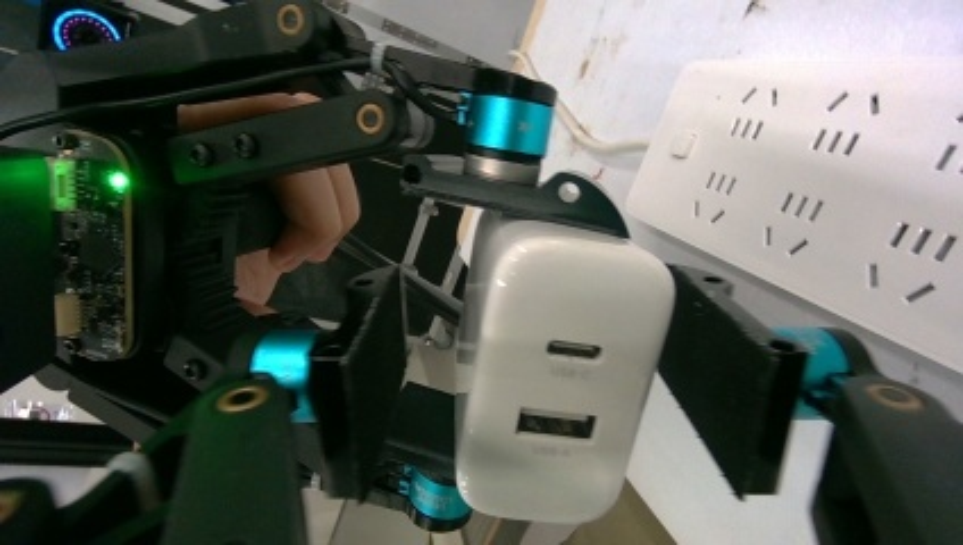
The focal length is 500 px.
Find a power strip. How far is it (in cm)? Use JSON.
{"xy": [818, 171], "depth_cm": 18.0}
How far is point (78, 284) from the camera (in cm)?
8.4
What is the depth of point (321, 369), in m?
0.08
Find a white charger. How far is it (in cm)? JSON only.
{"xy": [562, 380], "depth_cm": 6.3}
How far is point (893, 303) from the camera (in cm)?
15.0
